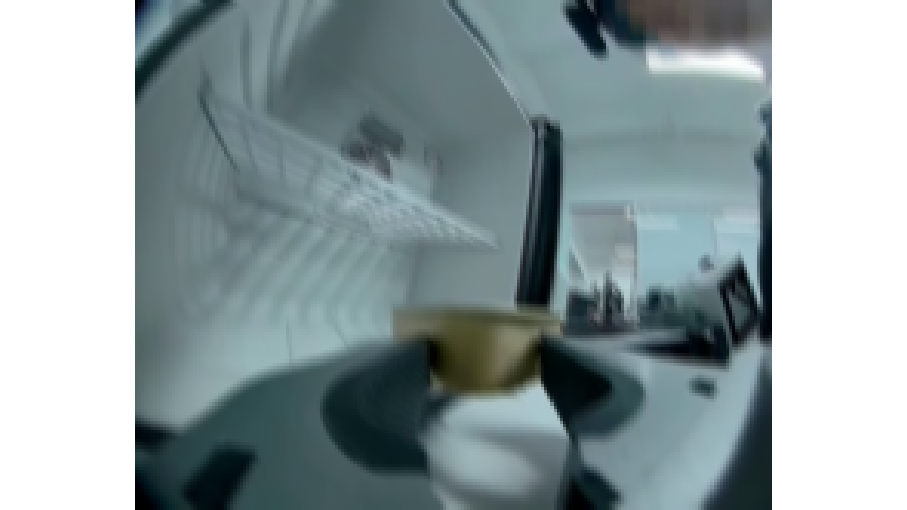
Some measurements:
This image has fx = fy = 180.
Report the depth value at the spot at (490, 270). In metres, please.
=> About 0.287 m.
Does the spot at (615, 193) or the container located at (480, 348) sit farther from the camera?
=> The spot at (615, 193).
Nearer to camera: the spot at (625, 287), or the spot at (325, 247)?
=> The spot at (325, 247).
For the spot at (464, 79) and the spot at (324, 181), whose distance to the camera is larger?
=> The spot at (464, 79).
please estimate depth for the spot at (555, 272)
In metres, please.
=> About 0.254 m.
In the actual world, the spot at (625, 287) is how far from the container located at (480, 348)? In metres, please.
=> About 3.114 m.
